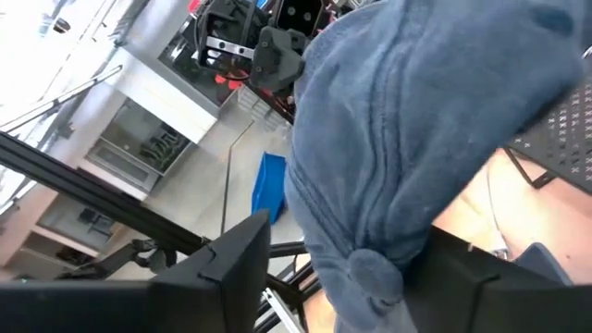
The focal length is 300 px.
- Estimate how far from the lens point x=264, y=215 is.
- Around 9.6 centimetres.
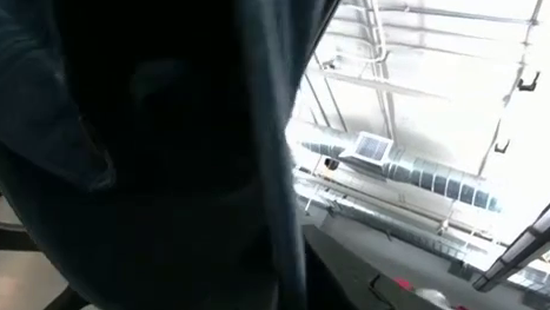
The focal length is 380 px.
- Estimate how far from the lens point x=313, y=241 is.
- Around 9.2 centimetres.
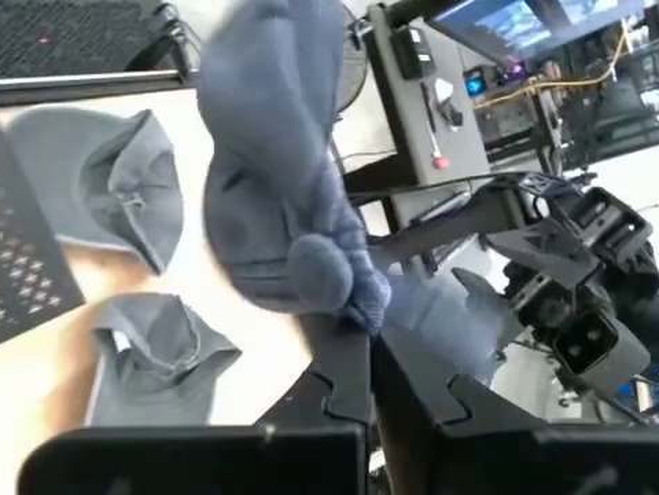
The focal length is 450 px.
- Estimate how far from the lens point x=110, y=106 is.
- Around 58.3 centimetres.
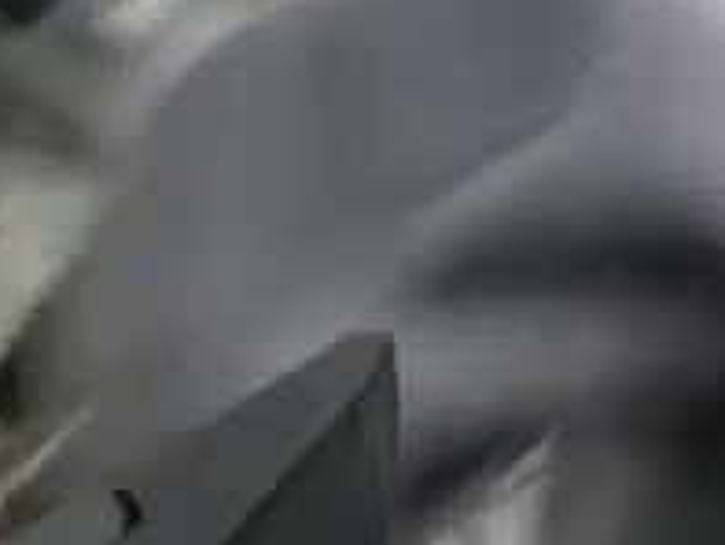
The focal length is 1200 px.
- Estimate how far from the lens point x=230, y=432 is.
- Around 8.7 centimetres.
